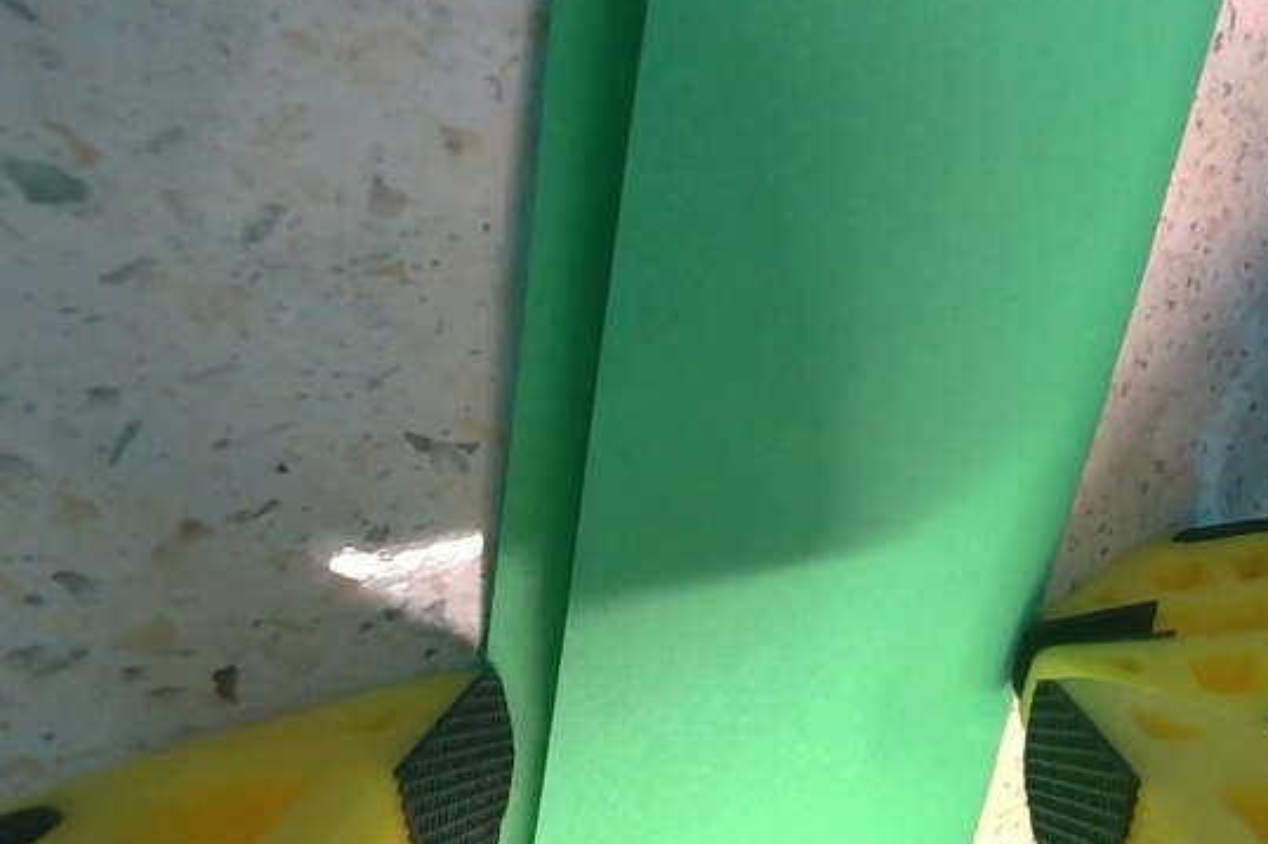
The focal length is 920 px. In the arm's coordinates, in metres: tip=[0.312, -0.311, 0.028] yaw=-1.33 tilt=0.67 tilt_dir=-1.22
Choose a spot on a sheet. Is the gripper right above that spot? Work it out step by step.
Sheet: at (873, 288)
Where the gripper would land: (681, 637)
Gap right in the picture: about 0.027 m
Gap up in the picture: about 0.036 m
Picture right, in the arm's axes = (cos(yaw), sin(yaw)) = (cos(-1.33), sin(-1.33)) = (0.238, -0.971)
Picture up, in the arm's axes = (-sin(yaw), cos(yaw)) = (0.971, 0.238)
Move = gap right * picture right + gap up * picture up = 0.027 * (0.238, -0.971) + 0.036 * (0.971, 0.238) = (0.041, -0.018) m
New position = tip + move = (0.312, -0.311) + (0.041, -0.018) = (0.353, -0.329) m
Length of the move = sqrt(0.041^2 + (-0.018)^2) = 0.045 m
Lined up (within 0.02 m)? 0.045 >= 0.02, so no
